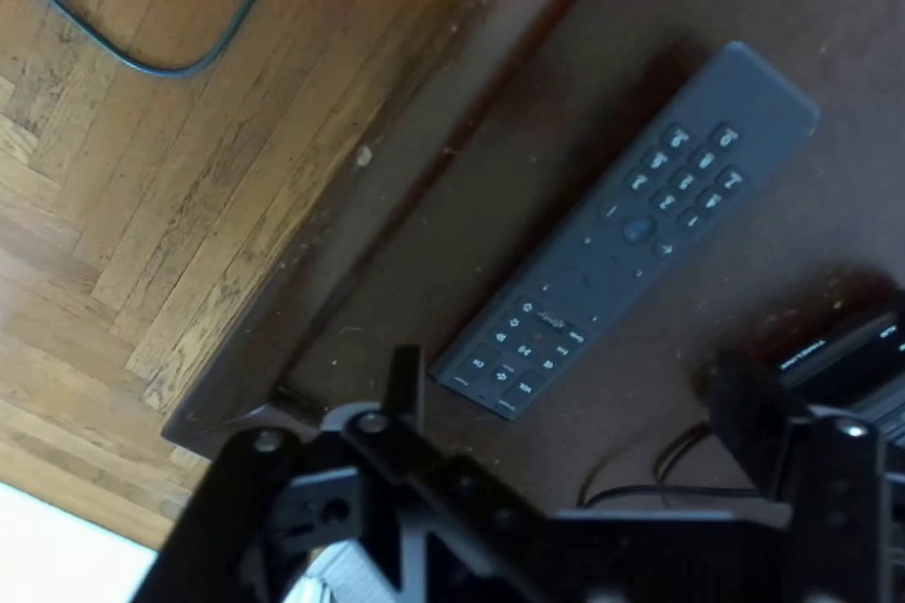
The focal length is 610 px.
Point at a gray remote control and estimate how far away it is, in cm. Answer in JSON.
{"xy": [734, 122], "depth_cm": 21.3}
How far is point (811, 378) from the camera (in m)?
0.27
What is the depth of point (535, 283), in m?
0.24
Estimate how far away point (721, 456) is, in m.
0.31
